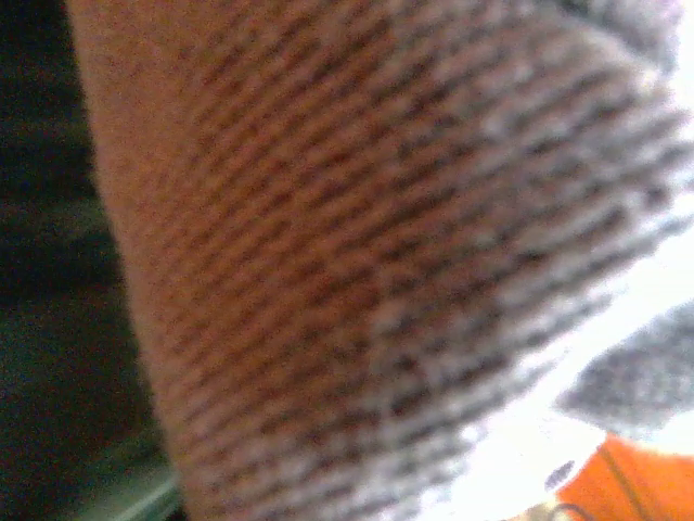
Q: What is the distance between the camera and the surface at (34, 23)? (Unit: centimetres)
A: The surface at (34, 23) sits about 22.6 cm away.
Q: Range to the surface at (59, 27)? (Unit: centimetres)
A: It's about 23.6 cm away.
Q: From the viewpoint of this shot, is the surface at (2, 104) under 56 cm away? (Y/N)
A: Y.
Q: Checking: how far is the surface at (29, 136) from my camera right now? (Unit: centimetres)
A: It's 23.7 cm away.
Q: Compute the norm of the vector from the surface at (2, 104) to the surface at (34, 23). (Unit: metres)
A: Around 0.047 m.
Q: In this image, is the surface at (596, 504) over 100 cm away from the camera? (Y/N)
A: N.
